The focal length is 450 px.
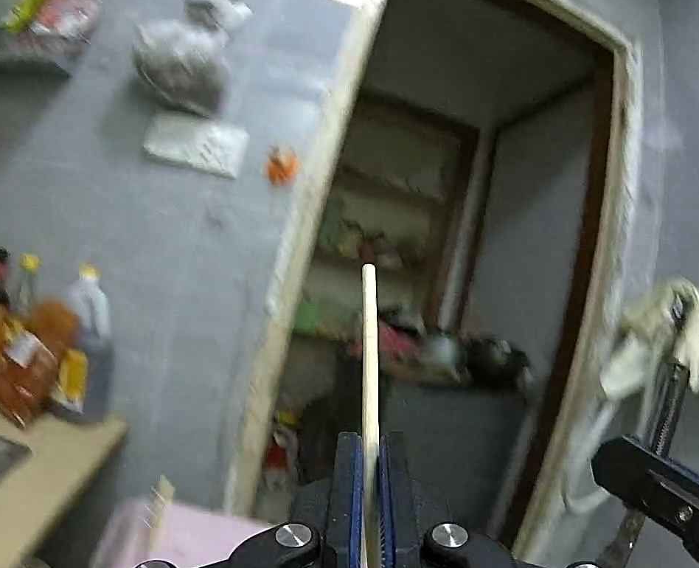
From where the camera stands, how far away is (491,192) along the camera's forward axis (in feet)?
6.70

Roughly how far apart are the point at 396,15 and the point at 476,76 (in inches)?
20.57

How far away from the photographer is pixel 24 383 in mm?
541

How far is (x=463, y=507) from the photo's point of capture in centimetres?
126.1

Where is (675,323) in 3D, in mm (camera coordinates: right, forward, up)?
(677, 765, -65)

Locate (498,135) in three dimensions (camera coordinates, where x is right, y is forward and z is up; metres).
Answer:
(0.732, 2.090, 0.753)

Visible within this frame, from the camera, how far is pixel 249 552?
72 mm

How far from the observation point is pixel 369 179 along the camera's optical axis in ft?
7.06

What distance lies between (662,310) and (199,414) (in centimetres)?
95.1

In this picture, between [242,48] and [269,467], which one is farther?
[269,467]

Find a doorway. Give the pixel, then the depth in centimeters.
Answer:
(481,246), 201.7 centimeters

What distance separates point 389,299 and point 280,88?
153.1 centimetres

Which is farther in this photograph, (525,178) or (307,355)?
(307,355)

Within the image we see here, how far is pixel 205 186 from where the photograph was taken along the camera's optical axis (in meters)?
0.75

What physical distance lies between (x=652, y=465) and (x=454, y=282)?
6.655 feet

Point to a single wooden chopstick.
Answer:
(371, 364)

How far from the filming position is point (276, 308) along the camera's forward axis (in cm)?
79.0

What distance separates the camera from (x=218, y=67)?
689mm
